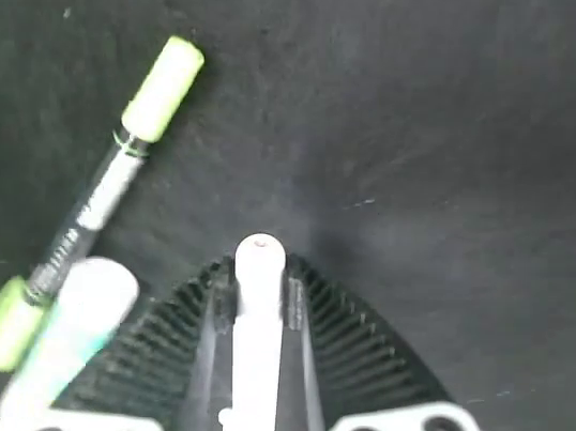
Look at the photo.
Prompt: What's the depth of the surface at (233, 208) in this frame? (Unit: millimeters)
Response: 145

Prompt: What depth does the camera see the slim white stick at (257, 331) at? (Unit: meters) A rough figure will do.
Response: 0.13

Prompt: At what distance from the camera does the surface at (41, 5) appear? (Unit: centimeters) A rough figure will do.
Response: 12

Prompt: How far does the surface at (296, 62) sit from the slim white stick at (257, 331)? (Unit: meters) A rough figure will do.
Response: 0.07

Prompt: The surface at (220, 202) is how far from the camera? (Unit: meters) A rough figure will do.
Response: 0.14

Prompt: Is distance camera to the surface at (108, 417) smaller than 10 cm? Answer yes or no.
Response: Yes

